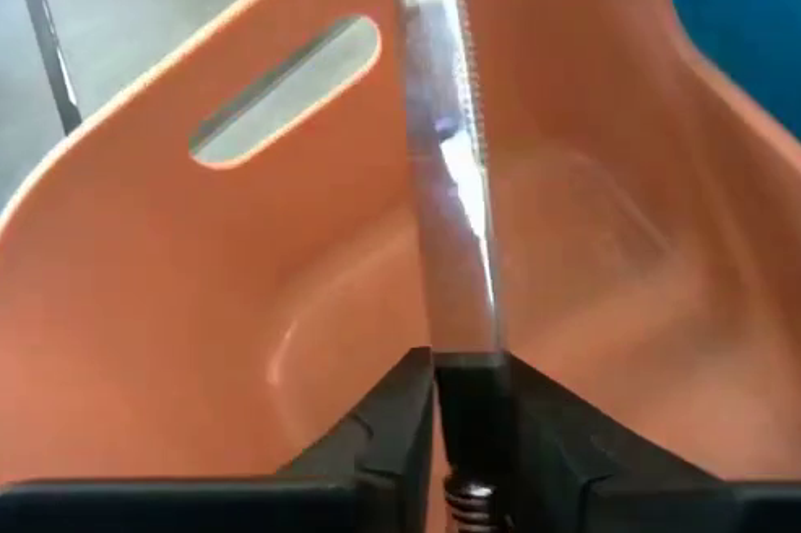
Q: fingertips to the orange tray at column 130, row 320, forward component along the gripper's axis only?
A: The orange tray at column 130, row 320: 0.018m.
Q: For alignment with the knife at column 454, row 225, how should the TCP move across and up or down in its own frame?
A: It needs 0.003m left and 0.034m up.
Q: State the lateral offset of the orange tray at column 130, row 320 with respect to the gripper tips.
A: It's 0.077m left.
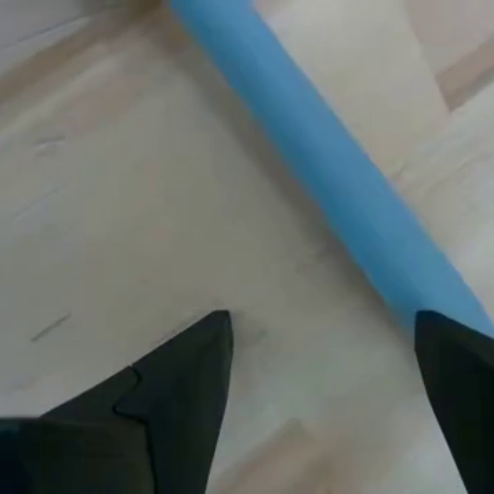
Q: For alignment with the blue utensil handle at column 323, row 158, how should the TCP move across and up or down in its own frame?
A: It needs 0.003m left and 0.044m up.
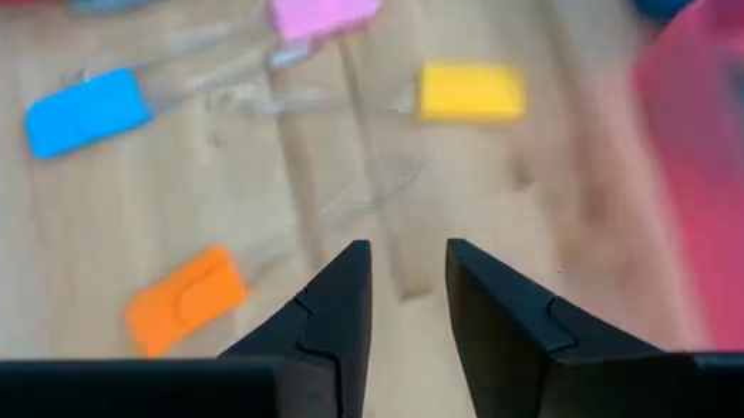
Q: For alignment with the yellow spatula, how should the TCP move across and up or down in its own frame?
A: It needs 0.044m right and 0.013m up.
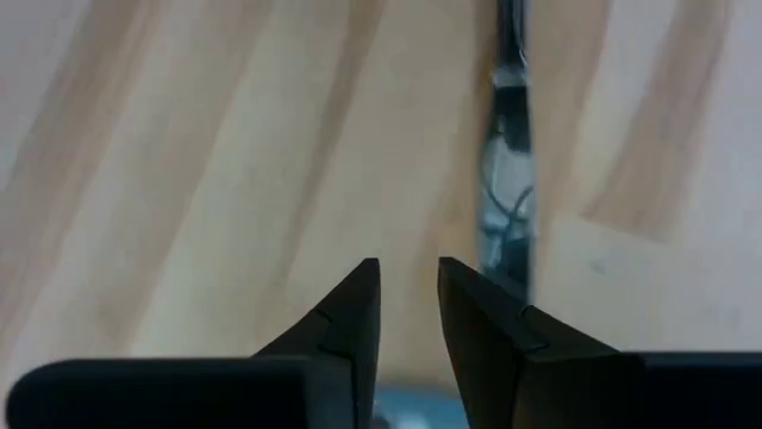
Q: For alignment with the blurred metal utensil at column 510, row 155, how should the TCP move across and up or down in its own frame?
A: It needs 0.040m right and 0.023m up.
